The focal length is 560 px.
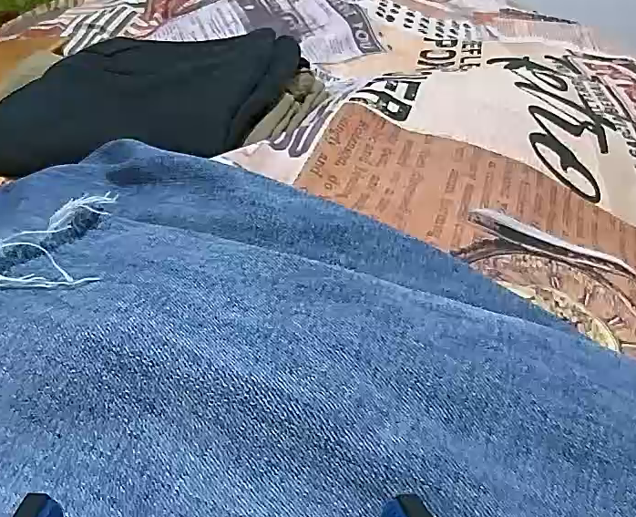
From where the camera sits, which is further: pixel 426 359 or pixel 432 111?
pixel 432 111

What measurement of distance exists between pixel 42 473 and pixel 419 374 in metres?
0.096

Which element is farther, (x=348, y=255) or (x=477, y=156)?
(x=477, y=156)

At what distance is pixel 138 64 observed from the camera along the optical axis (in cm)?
46.3

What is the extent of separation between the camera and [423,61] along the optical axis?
59.4cm

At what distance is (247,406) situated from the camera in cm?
12.8

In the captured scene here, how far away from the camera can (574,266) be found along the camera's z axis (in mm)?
300

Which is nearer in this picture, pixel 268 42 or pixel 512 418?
pixel 512 418

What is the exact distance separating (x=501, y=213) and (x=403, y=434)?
0.224 meters

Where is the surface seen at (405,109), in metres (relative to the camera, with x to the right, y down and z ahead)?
(0.063, -0.106, 0.388)

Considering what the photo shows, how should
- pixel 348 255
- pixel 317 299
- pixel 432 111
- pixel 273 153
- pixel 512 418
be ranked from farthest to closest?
pixel 432 111 > pixel 273 153 > pixel 348 255 > pixel 317 299 > pixel 512 418

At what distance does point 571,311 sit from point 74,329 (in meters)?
0.231

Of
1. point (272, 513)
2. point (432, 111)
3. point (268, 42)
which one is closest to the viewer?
point (272, 513)

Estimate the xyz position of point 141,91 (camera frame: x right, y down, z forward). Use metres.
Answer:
(-0.130, -0.133, 0.408)

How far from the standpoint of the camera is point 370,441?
0.125 metres

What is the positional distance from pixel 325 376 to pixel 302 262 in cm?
4.6

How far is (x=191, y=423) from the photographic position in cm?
12.4

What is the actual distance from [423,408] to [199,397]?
5.5cm

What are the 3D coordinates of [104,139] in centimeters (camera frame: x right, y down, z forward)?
(-14.3, -8.6, 36.4)

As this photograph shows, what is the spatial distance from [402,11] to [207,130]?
0.418 m

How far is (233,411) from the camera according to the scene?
4.98 inches

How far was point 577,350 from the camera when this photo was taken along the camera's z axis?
0.502 feet

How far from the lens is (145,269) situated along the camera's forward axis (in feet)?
0.538
